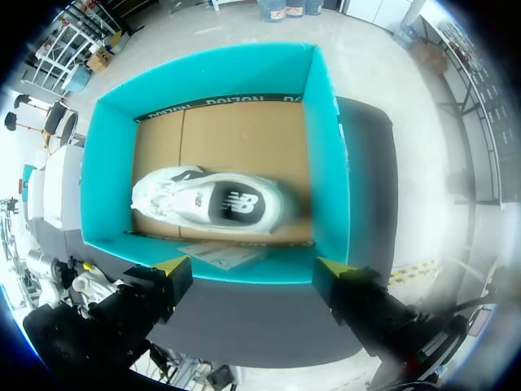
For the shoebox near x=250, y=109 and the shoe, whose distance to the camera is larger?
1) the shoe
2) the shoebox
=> 2
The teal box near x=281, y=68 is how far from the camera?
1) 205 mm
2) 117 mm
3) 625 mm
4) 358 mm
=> 1
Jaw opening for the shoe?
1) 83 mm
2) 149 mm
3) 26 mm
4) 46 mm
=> 1
